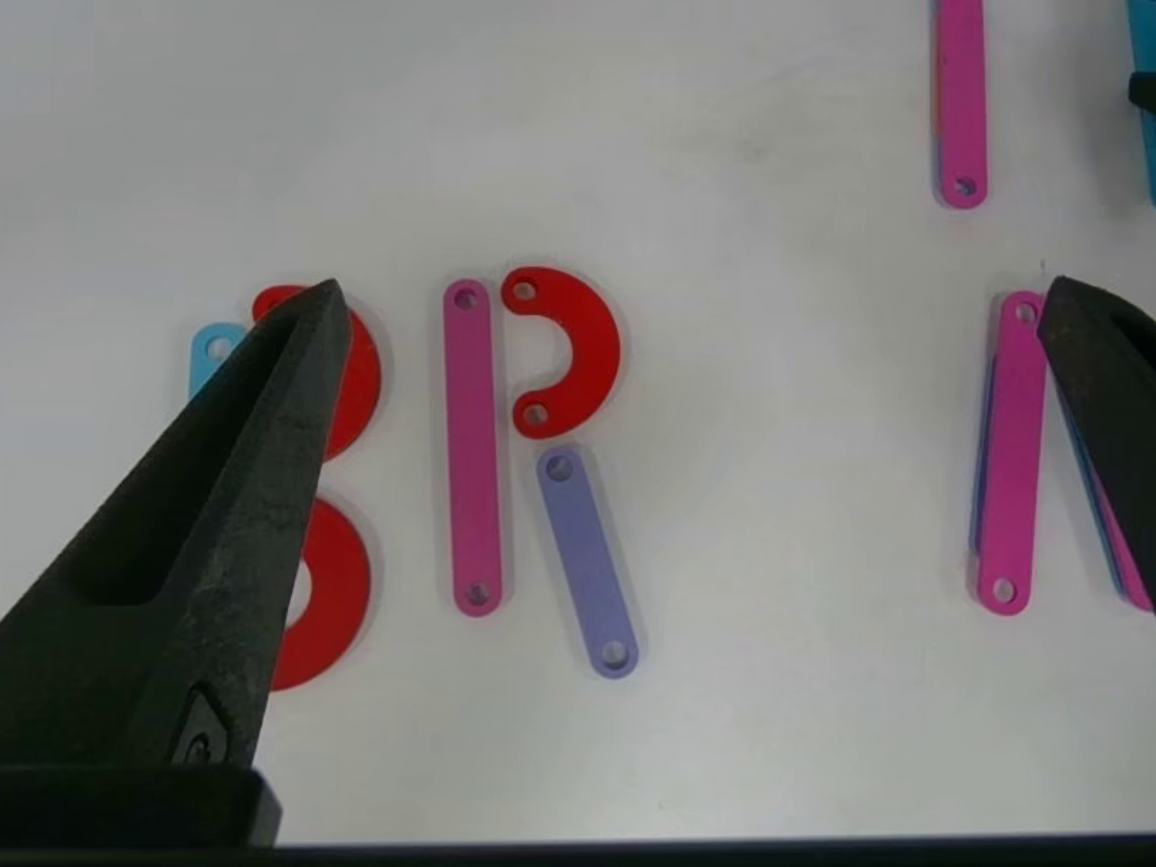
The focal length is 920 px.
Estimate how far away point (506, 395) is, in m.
0.363
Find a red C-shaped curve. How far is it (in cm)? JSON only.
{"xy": [543, 291], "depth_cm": 37.2}
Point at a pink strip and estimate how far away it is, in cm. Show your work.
Location: (473, 462)
Opposite edges: (466, 279), (479, 614)
Apparent size = sqrt((479 - 466)^2 + (614 - 279)^2) = 335 px
True size: about 13.0 cm
Distance from the camera = focal length * true size / apparent size = 920 * 13.0 / 335 = 35.7 cm
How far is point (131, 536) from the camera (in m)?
0.082
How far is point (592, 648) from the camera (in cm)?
33.7
